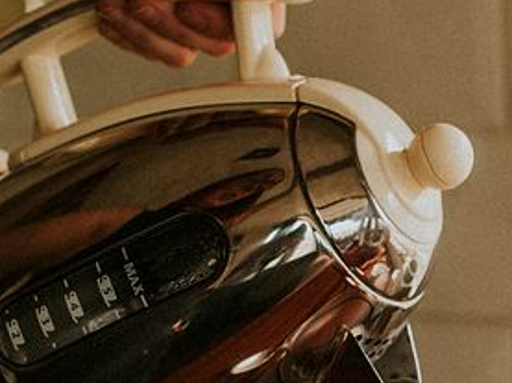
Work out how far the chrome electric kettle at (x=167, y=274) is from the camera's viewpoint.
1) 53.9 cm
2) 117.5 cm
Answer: 2
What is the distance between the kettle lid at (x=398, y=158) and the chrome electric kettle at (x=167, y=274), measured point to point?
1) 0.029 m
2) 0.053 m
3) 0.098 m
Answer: 3
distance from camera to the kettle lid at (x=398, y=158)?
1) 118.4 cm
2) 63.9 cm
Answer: 1
